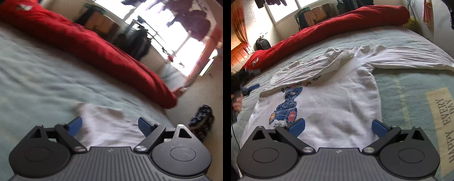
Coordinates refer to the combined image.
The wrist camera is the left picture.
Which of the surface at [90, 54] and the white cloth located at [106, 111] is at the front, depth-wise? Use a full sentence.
Between the surface at [90, 54] and the white cloth located at [106, 111], the one closer to the camera is the white cloth located at [106, 111].
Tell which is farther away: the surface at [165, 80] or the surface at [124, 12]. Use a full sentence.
Of the surface at [165, 80] and the surface at [124, 12], the one sitting further away is the surface at [165, 80].
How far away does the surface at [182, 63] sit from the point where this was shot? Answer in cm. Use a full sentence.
The distance between the lens and the surface at [182, 63] is 177.6cm.
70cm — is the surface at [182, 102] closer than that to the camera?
no
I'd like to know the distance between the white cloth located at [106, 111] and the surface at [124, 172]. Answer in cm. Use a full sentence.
The segment joining the white cloth located at [106, 111] and the surface at [124, 172] has a length of 23.1cm.
